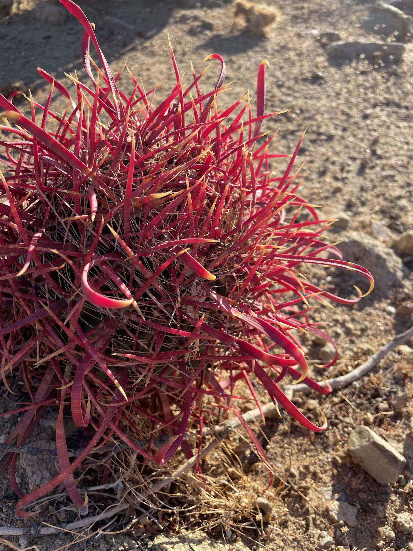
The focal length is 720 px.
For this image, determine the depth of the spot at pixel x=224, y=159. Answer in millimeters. 643 millimeters
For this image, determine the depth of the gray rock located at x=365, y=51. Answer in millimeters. 1110 millimeters
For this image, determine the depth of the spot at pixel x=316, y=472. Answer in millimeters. 715 millimeters
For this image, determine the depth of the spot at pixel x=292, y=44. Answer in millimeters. 1150 millimeters
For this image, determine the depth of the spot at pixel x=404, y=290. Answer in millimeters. 813 millimeters
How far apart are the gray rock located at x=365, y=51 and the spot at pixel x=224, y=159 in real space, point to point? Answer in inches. 22.5 inches
